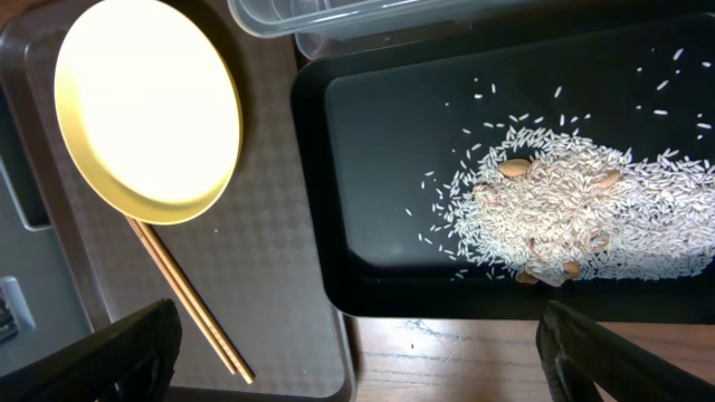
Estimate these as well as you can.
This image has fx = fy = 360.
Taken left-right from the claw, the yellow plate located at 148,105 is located 18.3 centimeters left.
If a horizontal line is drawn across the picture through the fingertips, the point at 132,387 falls below it.
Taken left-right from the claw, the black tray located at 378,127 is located 1.7 centimeters right.
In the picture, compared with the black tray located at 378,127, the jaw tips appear lower.
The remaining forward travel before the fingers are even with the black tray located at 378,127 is 19.7 centimeters.
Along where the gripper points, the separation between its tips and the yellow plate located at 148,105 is 24.9 centimeters.
